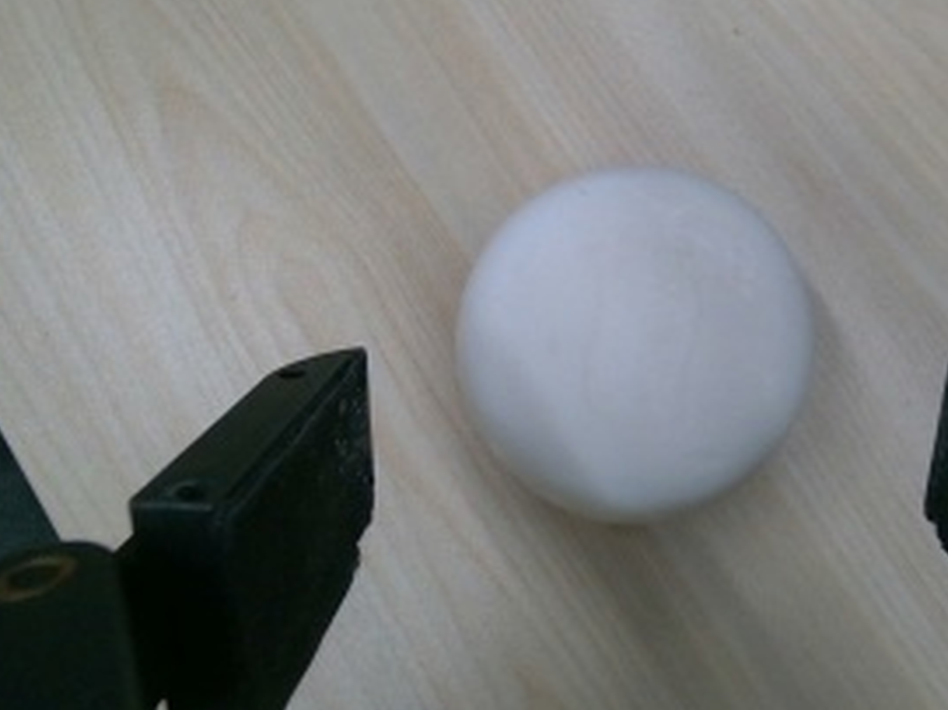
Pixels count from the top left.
Question: Ignore everything else; how wide is the smooth white matte ball?
Answer: 2.5 inches

